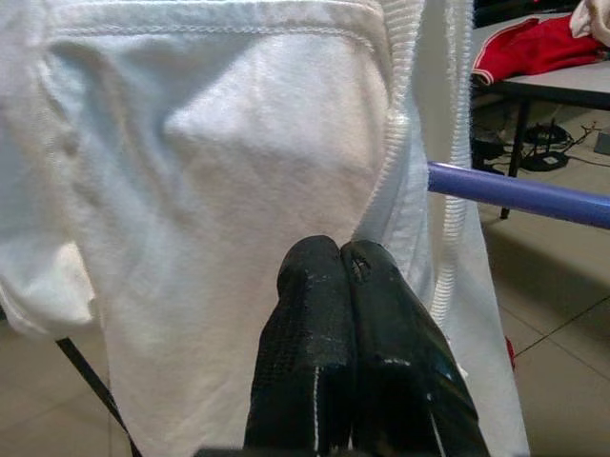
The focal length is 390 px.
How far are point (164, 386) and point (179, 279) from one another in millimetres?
40

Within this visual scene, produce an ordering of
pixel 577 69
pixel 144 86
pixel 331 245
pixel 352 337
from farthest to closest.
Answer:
pixel 577 69, pixel 144 86, pixel 331 245, pixel 352 337

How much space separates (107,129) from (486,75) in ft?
2.121

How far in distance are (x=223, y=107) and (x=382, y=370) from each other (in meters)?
0.077

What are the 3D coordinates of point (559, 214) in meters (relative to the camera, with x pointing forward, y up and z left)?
(0.118, 0.005, -0.078)

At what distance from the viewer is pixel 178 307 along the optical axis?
12.6cm

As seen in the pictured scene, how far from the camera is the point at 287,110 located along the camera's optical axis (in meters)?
0.103

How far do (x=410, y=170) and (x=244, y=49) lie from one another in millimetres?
56

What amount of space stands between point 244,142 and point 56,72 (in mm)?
65

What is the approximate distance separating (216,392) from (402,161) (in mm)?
97

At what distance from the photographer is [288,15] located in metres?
0.100

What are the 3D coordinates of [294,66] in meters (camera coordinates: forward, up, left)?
(0.103, 0.044, 0.003)

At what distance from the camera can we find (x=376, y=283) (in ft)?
0.231

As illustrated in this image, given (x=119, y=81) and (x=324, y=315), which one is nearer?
(x=324, y=315)

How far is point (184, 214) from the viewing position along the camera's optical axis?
0.360 feet

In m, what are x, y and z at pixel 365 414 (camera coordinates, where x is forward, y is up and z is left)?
(0.059, -0.028, -0.009)

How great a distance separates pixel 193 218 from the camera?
0.111m

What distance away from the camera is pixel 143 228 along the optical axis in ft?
0.369

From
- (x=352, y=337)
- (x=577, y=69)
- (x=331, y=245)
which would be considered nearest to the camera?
(x=352, y=337)

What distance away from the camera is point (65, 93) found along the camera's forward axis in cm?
11.5

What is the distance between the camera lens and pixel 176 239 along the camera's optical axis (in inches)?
4.58

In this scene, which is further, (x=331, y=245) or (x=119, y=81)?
(x=119, y=81)
